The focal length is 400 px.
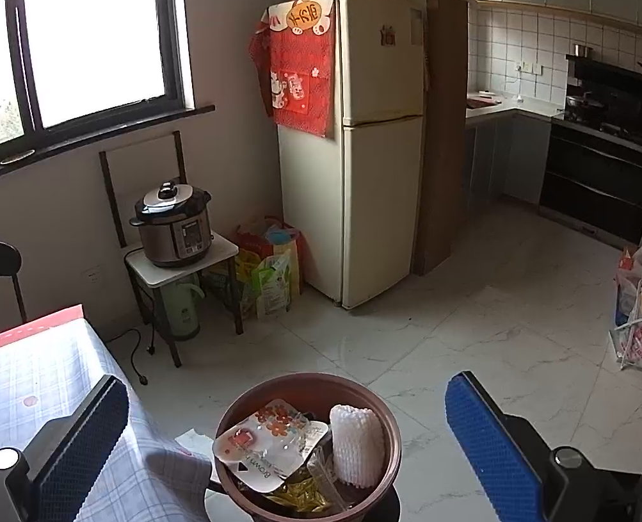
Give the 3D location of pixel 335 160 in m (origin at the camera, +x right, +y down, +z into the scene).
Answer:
(0.061, -0.391, 1.507)

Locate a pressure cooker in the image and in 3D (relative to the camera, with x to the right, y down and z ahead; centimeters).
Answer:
[174,221], at (-49.8, -13.7, 127.7)

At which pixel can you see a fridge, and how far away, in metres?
(363, 145), 1.458 metres

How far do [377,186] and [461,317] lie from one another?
747 millimetres

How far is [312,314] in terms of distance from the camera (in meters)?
1.826

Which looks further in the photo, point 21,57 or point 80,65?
point 80,65

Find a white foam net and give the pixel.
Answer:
(354, 443)

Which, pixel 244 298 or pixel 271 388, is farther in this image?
pixel 244 298

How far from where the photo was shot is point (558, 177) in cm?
255.2

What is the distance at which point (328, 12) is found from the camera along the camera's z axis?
1.220 metres

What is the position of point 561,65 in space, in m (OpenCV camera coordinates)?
(2.064, -1.626, 2.564)

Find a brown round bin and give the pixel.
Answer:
(318, 516)

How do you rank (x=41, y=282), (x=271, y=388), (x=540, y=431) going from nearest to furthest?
(x=271, y=388), (x=540, y=431), (x=41, y=282)

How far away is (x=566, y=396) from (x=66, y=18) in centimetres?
254.9

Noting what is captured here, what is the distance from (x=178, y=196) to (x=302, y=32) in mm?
800

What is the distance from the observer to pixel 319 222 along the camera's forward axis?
1740 mm

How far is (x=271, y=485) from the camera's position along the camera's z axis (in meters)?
0.451

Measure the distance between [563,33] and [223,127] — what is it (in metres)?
2.894

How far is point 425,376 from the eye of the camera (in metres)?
1.487

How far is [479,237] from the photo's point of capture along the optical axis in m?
2.475

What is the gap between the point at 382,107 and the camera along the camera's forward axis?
1455 millimetres

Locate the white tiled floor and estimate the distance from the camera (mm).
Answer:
[477,362], 1541 mm
